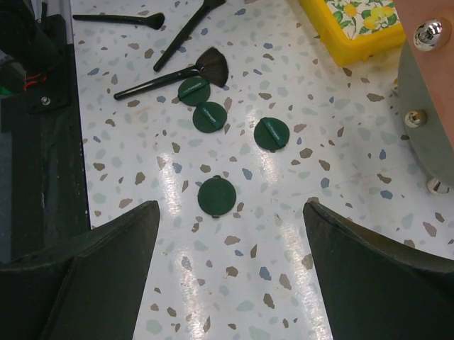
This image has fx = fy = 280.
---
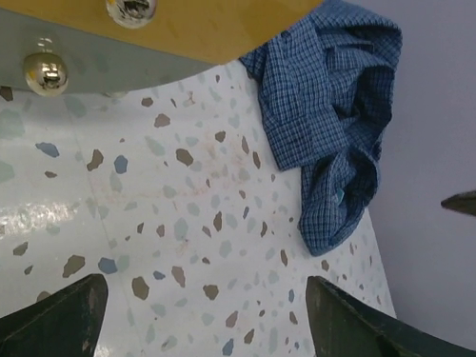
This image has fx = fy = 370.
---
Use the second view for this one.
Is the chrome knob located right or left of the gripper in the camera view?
left
